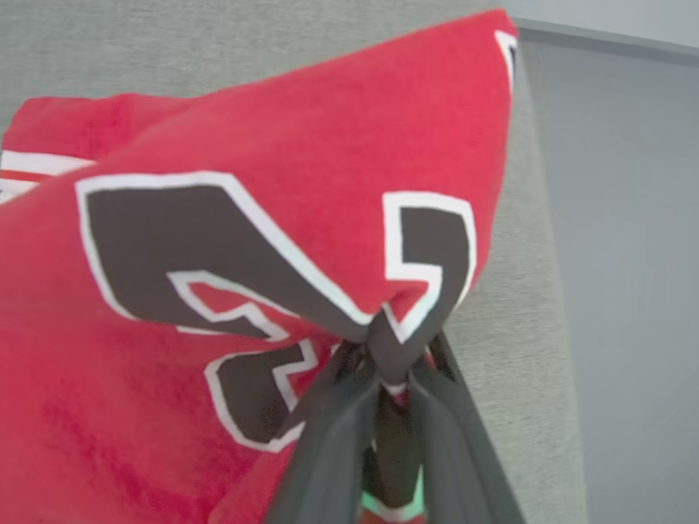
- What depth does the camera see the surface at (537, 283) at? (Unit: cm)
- Looks like 25.4 centimeters.
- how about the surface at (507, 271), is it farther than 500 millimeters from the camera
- No
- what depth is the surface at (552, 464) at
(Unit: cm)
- The camera is 22.2 centimeters from the surface at (552, 464).
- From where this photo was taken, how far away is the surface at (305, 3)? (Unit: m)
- Around 0.288 meters.
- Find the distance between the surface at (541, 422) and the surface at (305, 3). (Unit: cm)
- That's roughly 30.5 centimeters.
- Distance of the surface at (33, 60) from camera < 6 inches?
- No
